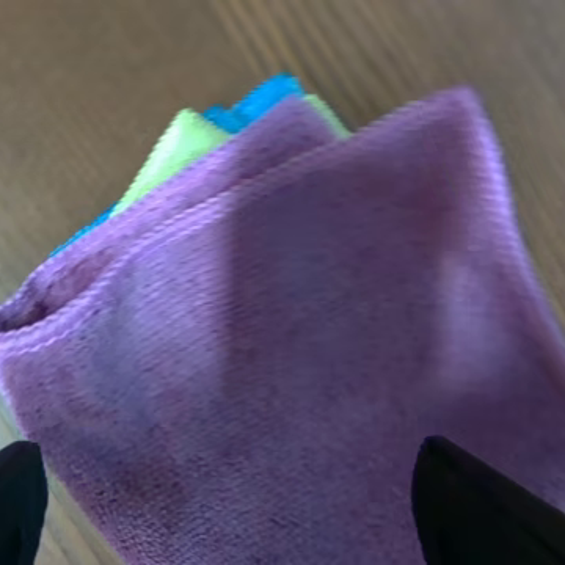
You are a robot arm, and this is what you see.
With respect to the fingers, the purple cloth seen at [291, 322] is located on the right.
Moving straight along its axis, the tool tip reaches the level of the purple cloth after 0.039 m.
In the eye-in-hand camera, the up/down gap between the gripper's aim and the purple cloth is 0.008 m up.
